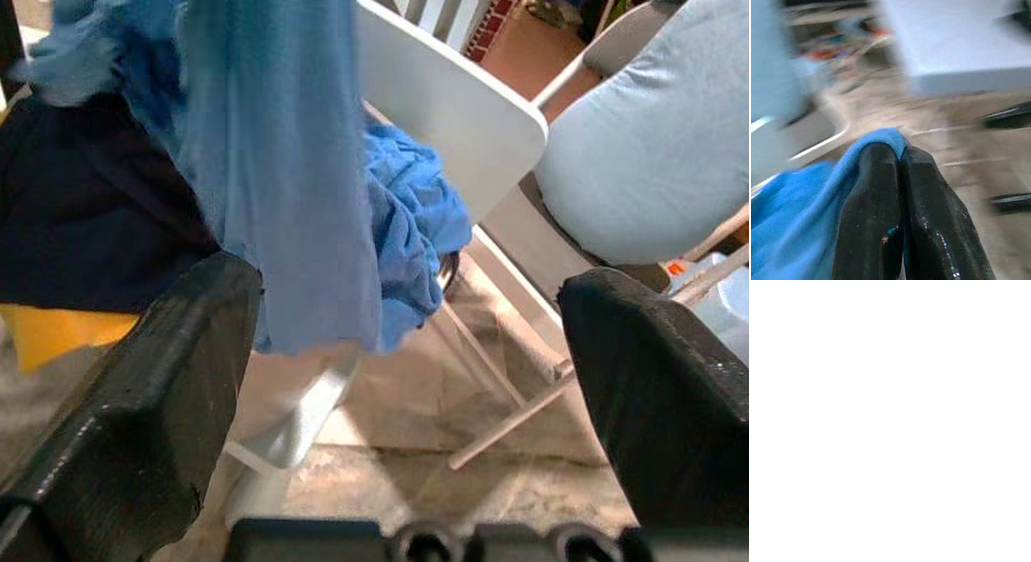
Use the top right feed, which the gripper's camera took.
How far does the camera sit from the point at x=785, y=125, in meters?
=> 0.830m from the camera.
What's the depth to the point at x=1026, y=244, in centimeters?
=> Maybe 93.2cm.
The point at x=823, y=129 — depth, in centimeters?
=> Approximately 81.6cm.
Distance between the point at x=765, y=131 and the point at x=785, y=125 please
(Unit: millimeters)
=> 367mm
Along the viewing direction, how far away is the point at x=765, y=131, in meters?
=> Around 0.483m.
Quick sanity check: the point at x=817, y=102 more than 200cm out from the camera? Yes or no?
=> no
